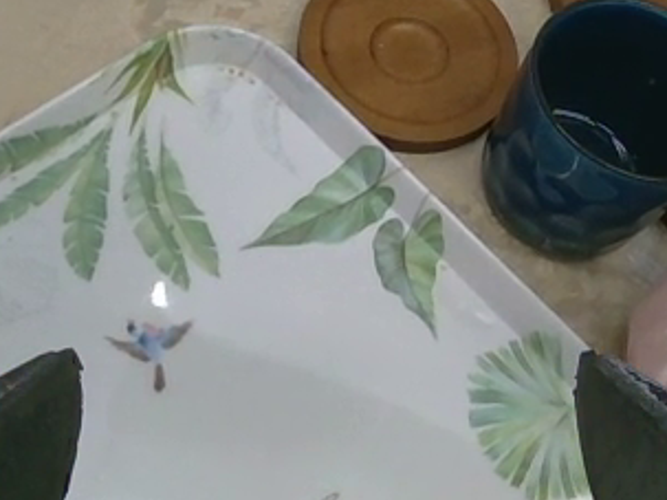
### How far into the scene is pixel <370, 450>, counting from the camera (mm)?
340 mm or so.

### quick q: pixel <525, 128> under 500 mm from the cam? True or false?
True

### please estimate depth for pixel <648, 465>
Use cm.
Approximately 11.1 cm.

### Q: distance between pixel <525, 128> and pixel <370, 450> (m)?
Just about 0.142 m.

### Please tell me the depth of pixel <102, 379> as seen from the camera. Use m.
It's roughly 0.339 m from the lens.

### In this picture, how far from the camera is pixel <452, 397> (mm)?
It's roughly 353 mm from the lens.

